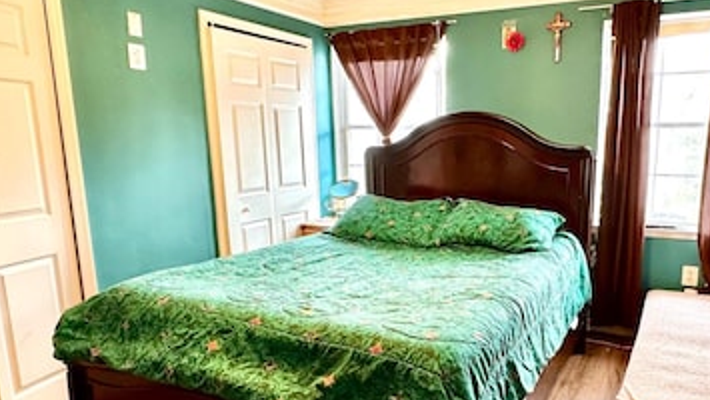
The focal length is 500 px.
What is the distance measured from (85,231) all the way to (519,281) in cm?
218

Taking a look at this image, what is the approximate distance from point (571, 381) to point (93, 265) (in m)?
2.63

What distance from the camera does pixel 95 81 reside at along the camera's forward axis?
9.34ft

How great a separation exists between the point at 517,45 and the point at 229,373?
2776mm

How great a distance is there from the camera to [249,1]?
11.9 feet

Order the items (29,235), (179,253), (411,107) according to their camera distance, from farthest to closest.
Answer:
(411,107)
(179,253)
(29,235)

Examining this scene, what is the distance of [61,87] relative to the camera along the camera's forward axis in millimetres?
2709

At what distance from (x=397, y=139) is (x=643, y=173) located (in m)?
1.84

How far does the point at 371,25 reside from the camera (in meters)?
4.00

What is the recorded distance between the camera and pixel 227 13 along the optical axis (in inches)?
138

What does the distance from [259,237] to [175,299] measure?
6.15 ft

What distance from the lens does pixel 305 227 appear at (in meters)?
4.06

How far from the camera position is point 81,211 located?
2.79m

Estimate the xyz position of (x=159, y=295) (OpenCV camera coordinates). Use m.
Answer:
(-0.68, 0.35, 1.93)

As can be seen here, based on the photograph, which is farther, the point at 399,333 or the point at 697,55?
the point at 697,55

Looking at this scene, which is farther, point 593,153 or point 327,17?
point 327,17

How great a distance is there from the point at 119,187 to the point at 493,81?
7.89ft

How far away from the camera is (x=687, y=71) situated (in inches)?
112

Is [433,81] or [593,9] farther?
[433,81]

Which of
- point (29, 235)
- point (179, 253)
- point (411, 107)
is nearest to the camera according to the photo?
point (29, 235)

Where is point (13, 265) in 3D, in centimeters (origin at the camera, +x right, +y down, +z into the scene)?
(-150, 31, 255)

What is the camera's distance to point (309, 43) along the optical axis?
4.04 meters

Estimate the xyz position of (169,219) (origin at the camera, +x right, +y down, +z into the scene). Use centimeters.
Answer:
(-106, 13, 322)
